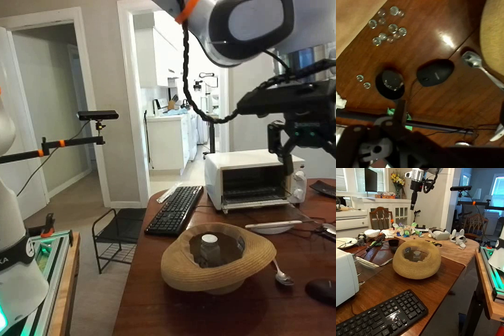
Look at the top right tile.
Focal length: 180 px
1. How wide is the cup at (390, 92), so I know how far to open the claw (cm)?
around 7.7 cm
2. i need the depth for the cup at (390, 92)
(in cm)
around 52.0 cm
